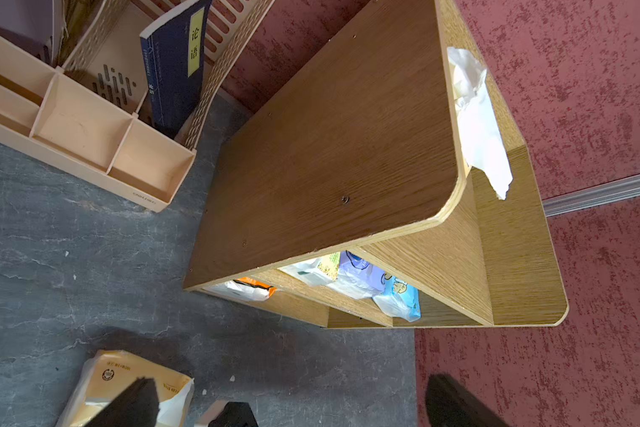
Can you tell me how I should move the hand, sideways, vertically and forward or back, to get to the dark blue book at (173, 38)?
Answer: Left by 0.147 m / up by 0.126 m / forward by 0.351 m
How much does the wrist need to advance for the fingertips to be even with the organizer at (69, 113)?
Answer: 0.315 m
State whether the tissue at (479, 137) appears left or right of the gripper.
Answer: Right
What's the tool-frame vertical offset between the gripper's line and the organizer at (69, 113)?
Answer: Up by 0.048 m
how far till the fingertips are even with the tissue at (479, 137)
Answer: 0.230 m
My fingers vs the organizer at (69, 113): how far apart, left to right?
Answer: Left by 0.279 m
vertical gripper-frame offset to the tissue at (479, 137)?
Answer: Up by 0.036 m
